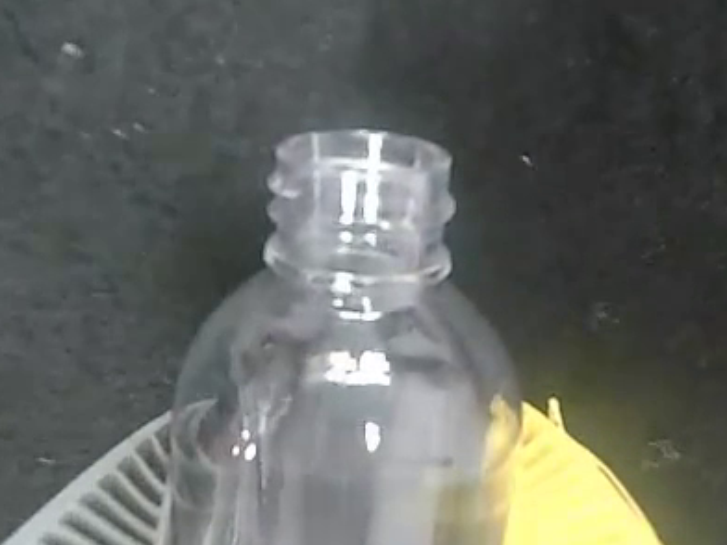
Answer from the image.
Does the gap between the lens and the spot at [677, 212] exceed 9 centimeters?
yes

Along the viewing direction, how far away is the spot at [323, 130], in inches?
around 4.5 inches

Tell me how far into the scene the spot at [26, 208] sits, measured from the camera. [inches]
around 4.6 inches

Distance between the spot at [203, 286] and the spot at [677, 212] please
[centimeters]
around 7.1 centimeters

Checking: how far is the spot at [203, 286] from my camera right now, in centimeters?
around 12.4 centimeters

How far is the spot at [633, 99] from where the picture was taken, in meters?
around 0.118 meters

